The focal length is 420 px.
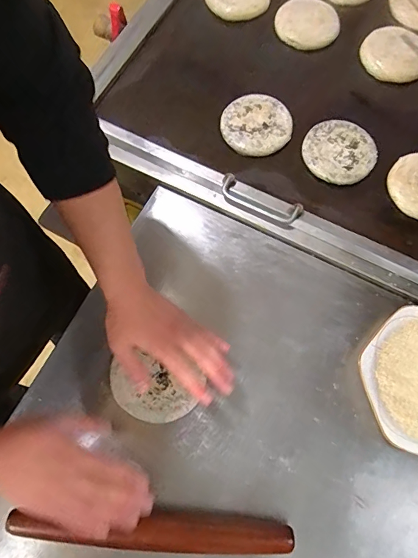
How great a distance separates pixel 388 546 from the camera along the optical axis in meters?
0.556

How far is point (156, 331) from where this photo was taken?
52.9cm

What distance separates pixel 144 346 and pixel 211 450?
188mm

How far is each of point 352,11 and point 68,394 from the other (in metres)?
1.085

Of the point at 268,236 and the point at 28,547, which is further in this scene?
the point at 268,236

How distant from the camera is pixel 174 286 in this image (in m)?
0.655

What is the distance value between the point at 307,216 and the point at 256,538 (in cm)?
46.7

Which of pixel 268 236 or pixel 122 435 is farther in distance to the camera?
pixel 268 236

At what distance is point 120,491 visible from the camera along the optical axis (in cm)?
48.5

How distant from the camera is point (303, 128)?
2.525 ft

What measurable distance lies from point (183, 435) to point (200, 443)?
0.027 metres

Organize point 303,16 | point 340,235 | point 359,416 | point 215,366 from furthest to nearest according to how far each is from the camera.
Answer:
point 303,16 > point 340,235 > point 359,416 > point 215,366

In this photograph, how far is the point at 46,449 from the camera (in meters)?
0.479

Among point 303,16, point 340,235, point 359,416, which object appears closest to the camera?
point 359,416

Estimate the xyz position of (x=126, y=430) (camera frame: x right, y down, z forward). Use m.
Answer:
(-0.115, 0.211, 0.594)

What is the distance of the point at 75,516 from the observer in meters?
0.479

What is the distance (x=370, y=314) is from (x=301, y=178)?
0.263m

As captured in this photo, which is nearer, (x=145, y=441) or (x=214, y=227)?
(x=145, y=441)

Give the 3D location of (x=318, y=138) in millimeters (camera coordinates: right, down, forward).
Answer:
(195, -251, 753)

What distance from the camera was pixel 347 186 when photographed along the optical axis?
0.738 meters

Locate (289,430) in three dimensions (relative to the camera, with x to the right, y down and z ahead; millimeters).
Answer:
(112, 213, 596)

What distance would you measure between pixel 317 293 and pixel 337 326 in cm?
6.0

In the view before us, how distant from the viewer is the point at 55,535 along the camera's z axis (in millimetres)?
519
